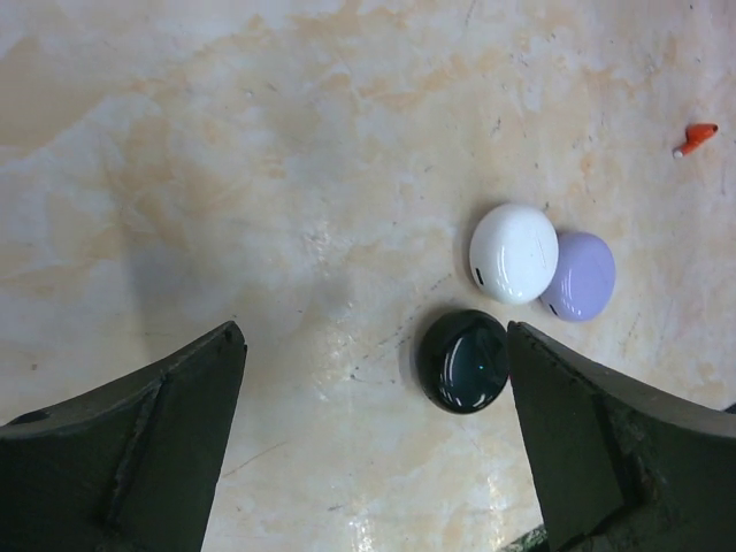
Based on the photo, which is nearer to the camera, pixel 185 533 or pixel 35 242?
pixel 185 533

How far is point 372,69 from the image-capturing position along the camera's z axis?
187 millimetres

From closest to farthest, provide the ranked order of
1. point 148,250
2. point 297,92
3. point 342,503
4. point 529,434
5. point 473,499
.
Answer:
1. point 529,434
2. point 148,250
3. point 297,92
4. point 342,503
5. point 473,499

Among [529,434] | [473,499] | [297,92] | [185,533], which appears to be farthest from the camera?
[473,499]

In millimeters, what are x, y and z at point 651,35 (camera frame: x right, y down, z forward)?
(174, -151, 278)

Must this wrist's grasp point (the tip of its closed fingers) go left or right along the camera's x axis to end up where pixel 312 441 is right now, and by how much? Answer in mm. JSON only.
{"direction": "left", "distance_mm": 27}

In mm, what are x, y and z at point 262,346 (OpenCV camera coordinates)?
(-43, 27, 174)

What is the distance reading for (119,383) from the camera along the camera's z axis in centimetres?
9.5

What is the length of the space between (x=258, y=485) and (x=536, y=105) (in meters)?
0.225

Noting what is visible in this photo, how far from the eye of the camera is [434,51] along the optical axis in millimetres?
201

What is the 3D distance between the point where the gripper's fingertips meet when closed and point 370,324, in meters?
0.048

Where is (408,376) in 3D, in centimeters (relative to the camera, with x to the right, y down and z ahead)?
(1.6, 4.6, 20.9)

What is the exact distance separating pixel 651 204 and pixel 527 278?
0.477 feet

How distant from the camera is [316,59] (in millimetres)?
175

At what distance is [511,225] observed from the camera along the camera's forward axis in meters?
0.207

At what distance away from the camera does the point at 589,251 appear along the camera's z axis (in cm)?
23.5

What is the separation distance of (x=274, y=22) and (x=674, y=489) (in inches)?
7.10

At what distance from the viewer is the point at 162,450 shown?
93mm

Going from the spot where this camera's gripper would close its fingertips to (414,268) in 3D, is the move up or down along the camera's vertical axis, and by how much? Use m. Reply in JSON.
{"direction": "up", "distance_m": 0.023}

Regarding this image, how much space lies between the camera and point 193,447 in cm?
10.8

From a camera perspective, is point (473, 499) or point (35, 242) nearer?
point (35, 242)

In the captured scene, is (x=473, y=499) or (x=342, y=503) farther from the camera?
(x=473, y=499)

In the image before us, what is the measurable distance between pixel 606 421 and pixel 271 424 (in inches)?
5.14

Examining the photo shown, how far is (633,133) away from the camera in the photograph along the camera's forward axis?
0.277m

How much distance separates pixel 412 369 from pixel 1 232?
0.160 m

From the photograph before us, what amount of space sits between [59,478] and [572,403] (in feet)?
0.314

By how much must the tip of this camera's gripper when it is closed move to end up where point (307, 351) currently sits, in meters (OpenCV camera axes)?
(-0.028, 0.011, 0.034)
